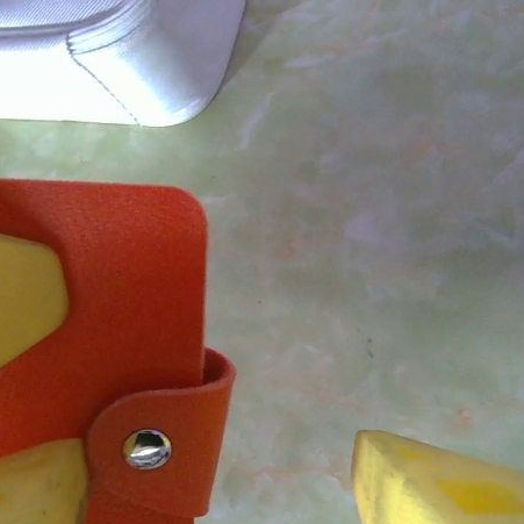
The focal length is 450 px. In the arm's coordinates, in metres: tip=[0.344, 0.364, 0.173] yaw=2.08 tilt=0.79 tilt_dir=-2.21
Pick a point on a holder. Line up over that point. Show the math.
Holder: at (47, 58)
Going straight down, the gripper lands at: (220, 456)
Error right in the image: about -0.127 m
Error up in the image: about 0.199 m
Image right, in the arm's axes = (cos(yaw), sin(yaw)) = (cos(2.08), sin(2.08)) = (-0.487, 0.873)
Image up, in the arm's axes = (-sin(yaw), cos(yaw)) = (-0.873, -0.487)
Move = error right * image right + error up * image up = -0.127 * (-0.487, 0.873) + 0.199 * (-0.873, -0.487) = (-0.112, -0.208) m
New position = tip + move = (0.344, 0.364) + (-0.112, -0.208) = (0.232, 0.156) m
Length of the move = sqrt((-0.112)^2 + (-0.208)^2) = 0.236 m
Lined up already (within 0.02 m)? 0.236 >= 0.02, so no
